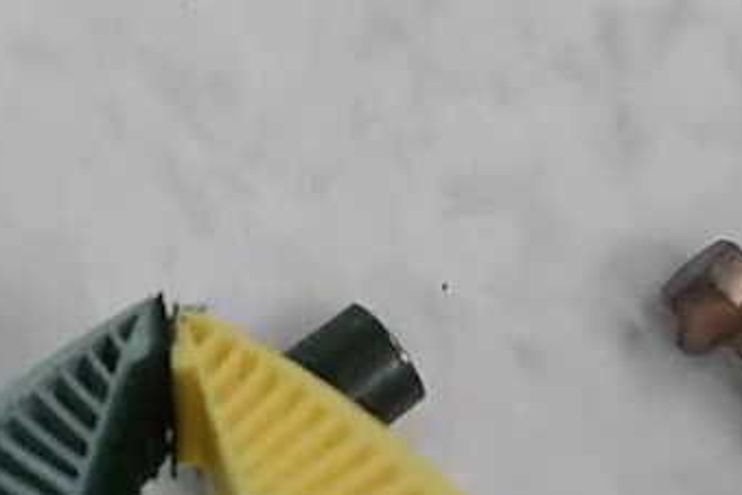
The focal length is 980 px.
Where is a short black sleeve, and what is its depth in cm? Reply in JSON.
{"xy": [357, 362], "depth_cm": 15.1}
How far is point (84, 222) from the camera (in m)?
0.17
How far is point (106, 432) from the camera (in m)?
0.10
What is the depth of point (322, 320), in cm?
16.2
